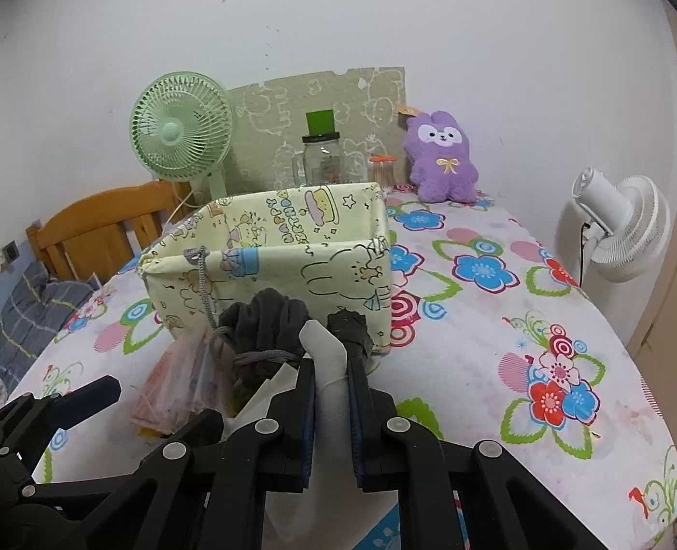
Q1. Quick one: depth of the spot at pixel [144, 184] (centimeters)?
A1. It's roughly 67.4 cm from the lens.

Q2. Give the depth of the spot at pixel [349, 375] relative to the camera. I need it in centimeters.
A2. Roughly 10.5 cm.

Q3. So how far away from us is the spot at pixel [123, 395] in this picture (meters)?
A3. 0.204 m, roughly.

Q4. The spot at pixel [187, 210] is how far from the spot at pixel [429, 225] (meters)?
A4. approx 0.607 m

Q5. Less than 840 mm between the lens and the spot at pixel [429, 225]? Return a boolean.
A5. true

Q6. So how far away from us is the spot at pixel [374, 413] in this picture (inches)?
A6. That's 3.3 in.

